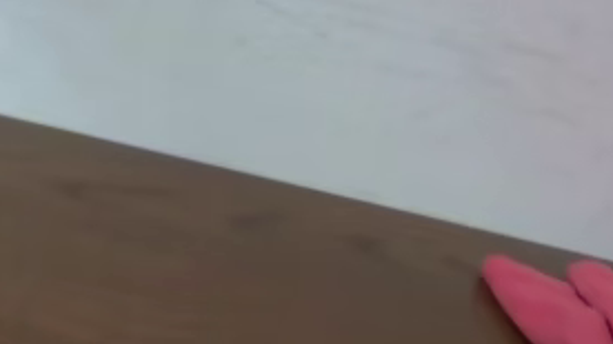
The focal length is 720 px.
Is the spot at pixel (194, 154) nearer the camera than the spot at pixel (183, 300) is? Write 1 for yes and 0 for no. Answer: 0
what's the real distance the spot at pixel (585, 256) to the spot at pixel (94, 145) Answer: I get 425 millimetres.
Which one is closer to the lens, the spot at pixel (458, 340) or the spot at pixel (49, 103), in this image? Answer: The spot at pixel (458, 340) is closer to the camera.
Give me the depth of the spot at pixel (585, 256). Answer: Estimated at 652 millimetres.
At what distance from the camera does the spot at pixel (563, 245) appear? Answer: Its depth is about 655 millimetres.
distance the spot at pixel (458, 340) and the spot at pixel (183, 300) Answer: Around 179 millimetres.
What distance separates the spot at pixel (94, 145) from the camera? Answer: I'd estimate 593 millimetres.
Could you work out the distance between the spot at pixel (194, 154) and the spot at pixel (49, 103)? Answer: approx 131 millimetres
